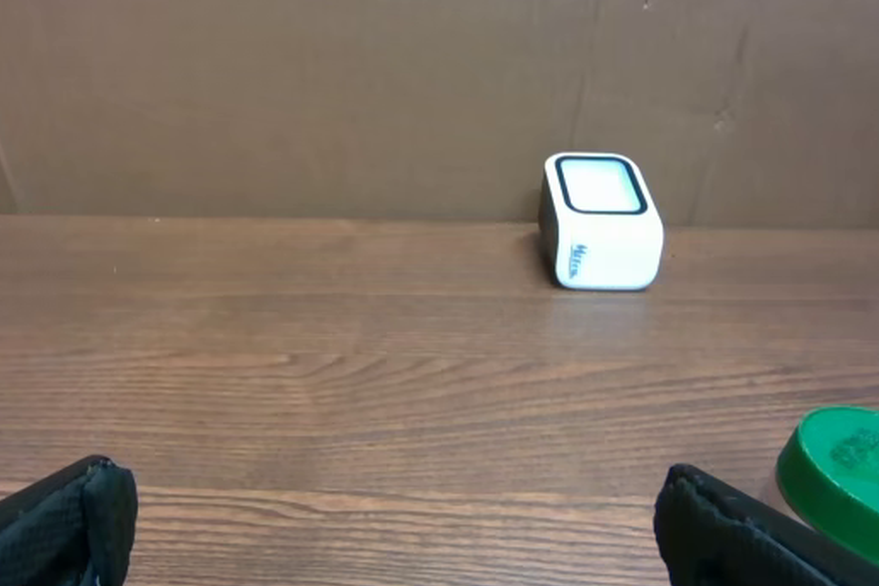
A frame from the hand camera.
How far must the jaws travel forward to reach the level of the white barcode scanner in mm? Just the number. 379
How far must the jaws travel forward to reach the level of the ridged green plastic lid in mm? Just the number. 92
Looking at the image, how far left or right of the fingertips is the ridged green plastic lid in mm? 182 right
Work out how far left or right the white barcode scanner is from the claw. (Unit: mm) 181 right
